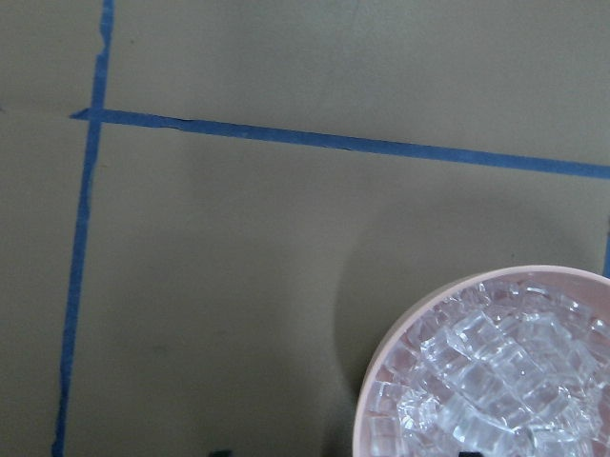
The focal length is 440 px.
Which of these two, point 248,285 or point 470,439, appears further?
point 248,285

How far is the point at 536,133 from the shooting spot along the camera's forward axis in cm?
33.5

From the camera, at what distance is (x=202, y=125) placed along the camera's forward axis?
1.098 feet

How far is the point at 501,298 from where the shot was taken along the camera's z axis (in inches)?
11.46

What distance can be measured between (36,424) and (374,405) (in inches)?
10.28

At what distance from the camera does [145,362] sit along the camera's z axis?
339 mm

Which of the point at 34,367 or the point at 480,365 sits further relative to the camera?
the point at 34,367

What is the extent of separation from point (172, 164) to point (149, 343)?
139 millimetres

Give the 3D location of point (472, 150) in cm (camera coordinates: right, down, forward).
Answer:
(12.6, -5.8, 33.5)

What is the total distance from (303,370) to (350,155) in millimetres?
169

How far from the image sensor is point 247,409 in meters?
0.340

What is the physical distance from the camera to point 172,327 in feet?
1.111

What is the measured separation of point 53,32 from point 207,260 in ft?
0.684

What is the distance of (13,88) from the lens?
33.4 cm

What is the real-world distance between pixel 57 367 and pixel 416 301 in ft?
0.924

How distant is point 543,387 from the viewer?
0.277 metres

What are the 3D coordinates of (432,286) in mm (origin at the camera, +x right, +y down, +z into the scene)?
(96, 45, 337)

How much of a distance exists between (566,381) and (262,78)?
295 millimetres

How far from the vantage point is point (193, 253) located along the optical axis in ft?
1.106

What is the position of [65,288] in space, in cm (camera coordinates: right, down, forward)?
(-18.5, 4.7, 33.8)
